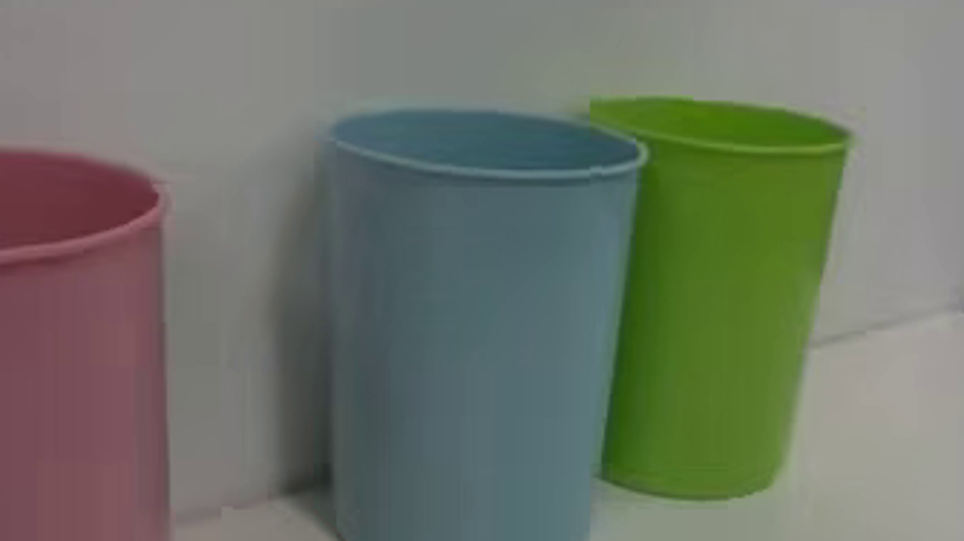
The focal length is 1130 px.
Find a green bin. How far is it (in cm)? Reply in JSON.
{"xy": [715, 292], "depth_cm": 64.8}
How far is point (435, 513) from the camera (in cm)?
57.7
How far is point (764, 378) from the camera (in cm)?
68.2
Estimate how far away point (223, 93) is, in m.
0.56
